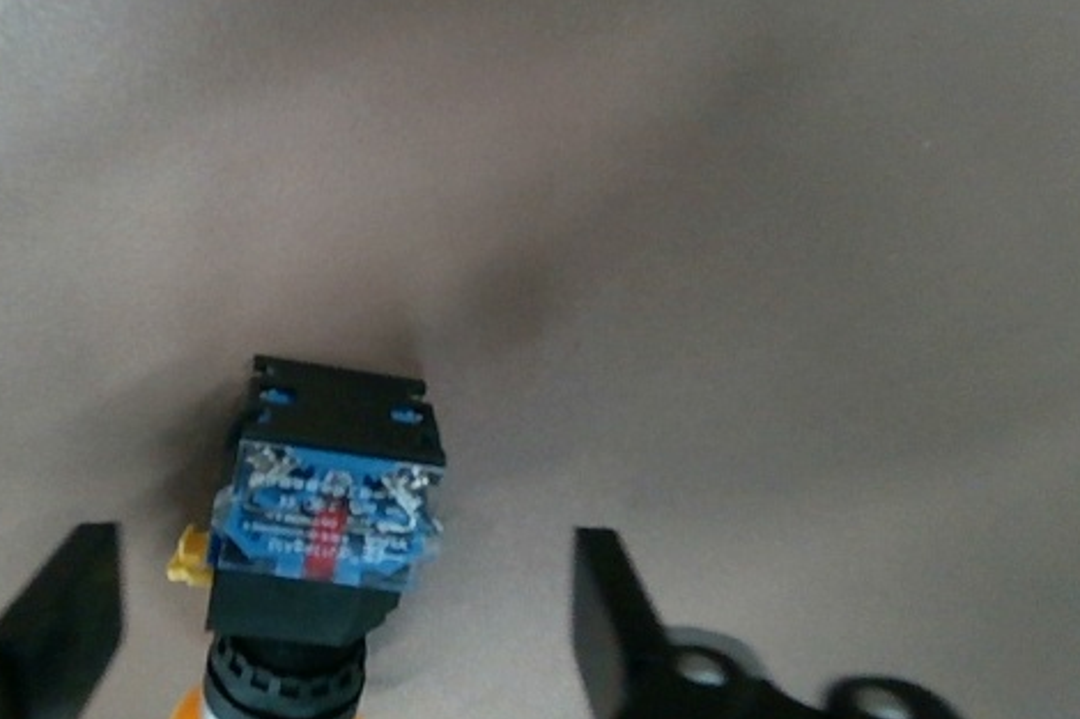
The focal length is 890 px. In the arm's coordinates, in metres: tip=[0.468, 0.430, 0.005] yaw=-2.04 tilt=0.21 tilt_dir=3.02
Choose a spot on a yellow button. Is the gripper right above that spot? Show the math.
Yellow button: at (325, 566)
Going straight down, the gripper lands at: (354, 559)
Offset right in the image ≈ -0.005 m
Offset up in the image ≈ 0.018 m
Image right, in the arm's axes = (cos(yaw), sin(yaw)) = (cos(-2.04), sin(-2.04)) = (-0.452, -0.892)
Image up, in the arm's axes = (-sin(yaw), cos(yaw)) = (0.892, -0.452)
Move = offset right × image right + offset up × image up = -0.005 × (-0.452, -0.892) + 0.018 × (0.892, -0.452) = (0.018, -0.004) m
Goal = tip + move = (0.468, 0.430) + (0.018, -0.004) = (0.486, 0.426) m
Distance to move = √(0.018² + (-0.004)²) = 0.018 m
Lined up (within 0.02 m)? 0.018 < 0.02, so yes
